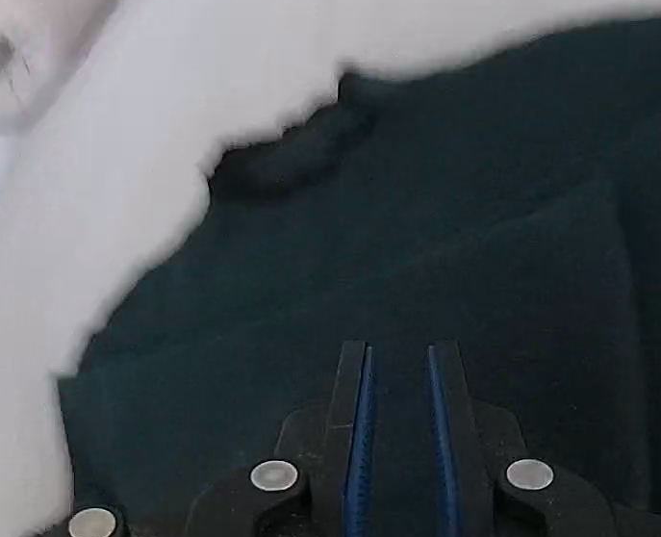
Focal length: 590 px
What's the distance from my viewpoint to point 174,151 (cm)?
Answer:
Approximately 49.8cm.
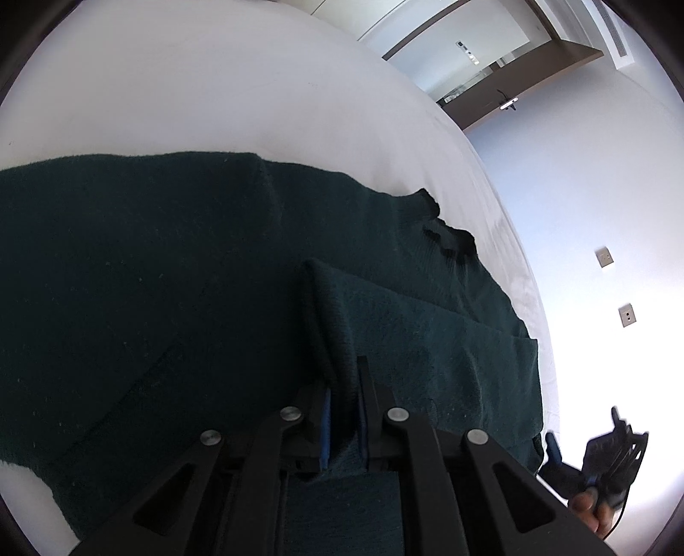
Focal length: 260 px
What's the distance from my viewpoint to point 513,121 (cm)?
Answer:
Approximately 120.5cm.
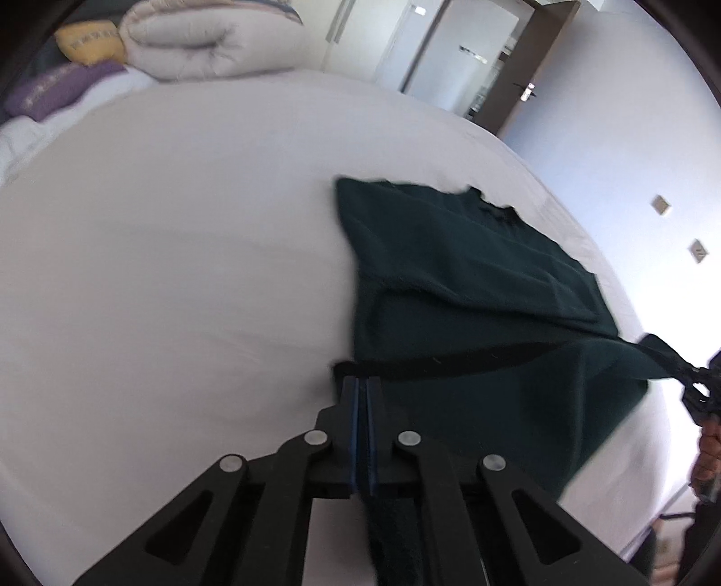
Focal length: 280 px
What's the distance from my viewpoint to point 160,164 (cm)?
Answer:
Approximately 21.4cm.
